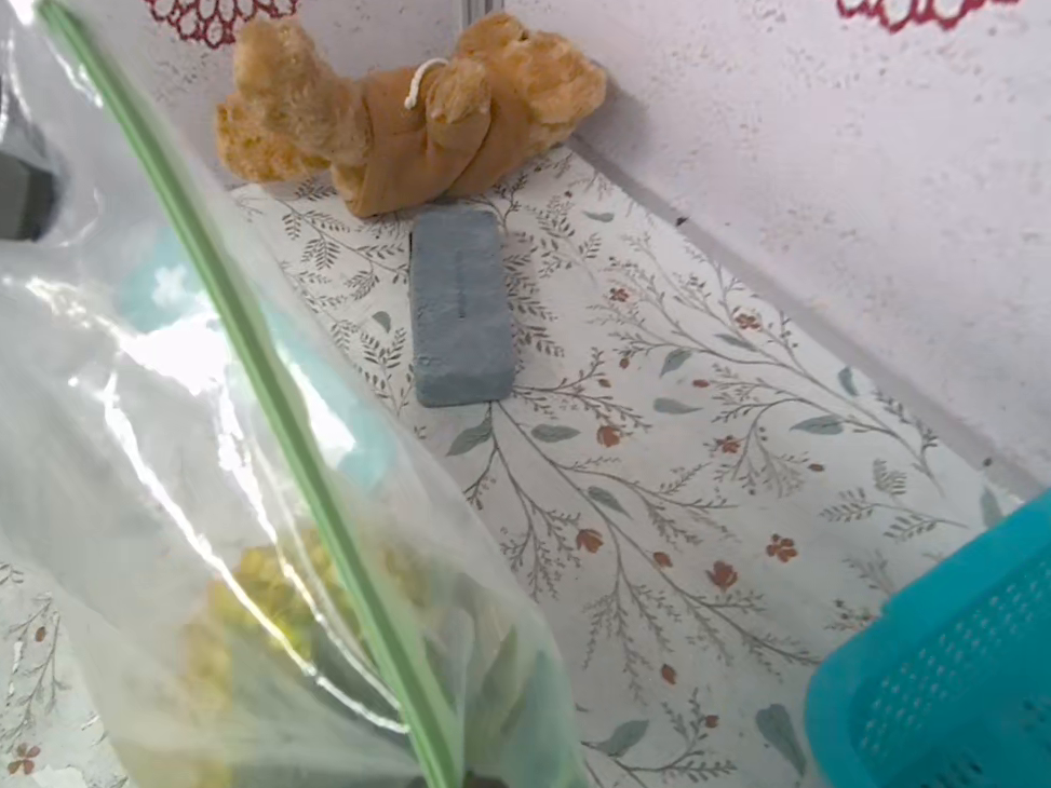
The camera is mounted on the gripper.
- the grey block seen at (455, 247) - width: 0.066m
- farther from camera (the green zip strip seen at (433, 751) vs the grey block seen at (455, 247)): The grey block
